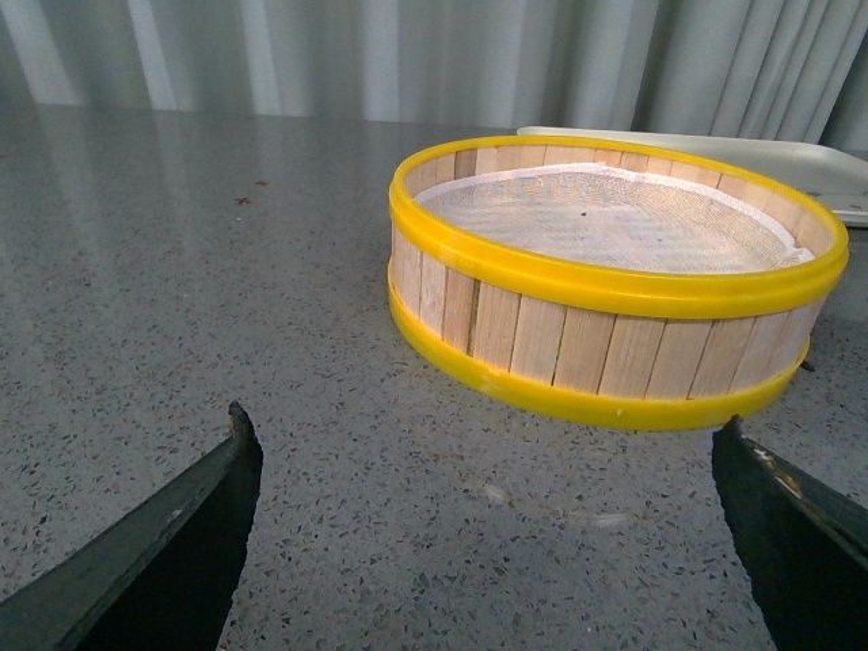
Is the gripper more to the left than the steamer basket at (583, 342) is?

yes

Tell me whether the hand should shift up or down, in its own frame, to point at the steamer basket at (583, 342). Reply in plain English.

For pointing at the steamer basket at (583, 342), the required vertical shift in the tool frame is down.

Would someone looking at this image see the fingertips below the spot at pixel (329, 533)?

No.

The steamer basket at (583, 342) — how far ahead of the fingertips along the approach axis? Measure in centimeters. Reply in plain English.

The fingertips would draw even with the steamer basket at (583, 342) after a forward move of 9.4 centimeters.

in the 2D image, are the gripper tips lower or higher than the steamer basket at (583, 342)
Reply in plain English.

In the 2D image, the gripper tips appear lower than the steamer basket at (583, 342).

